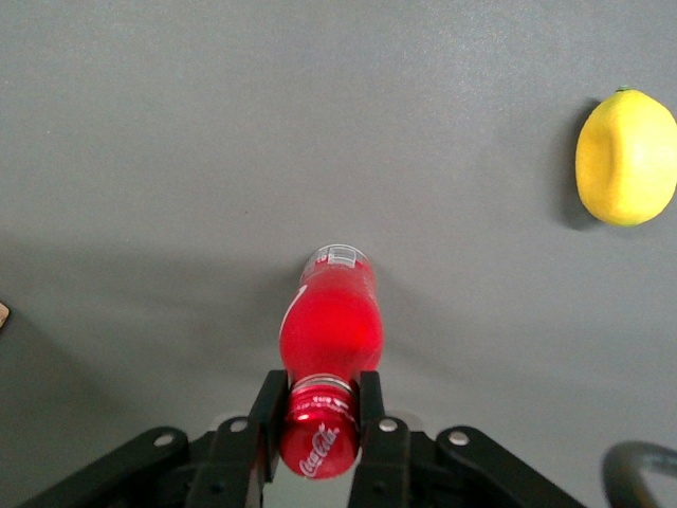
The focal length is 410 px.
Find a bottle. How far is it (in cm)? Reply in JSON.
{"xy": [332, 328], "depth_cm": 18.4}
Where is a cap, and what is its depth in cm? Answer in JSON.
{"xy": [321, 436], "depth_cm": 13.1}
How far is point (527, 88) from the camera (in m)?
0.278
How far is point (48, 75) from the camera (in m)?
0.274
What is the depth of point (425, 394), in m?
0.328
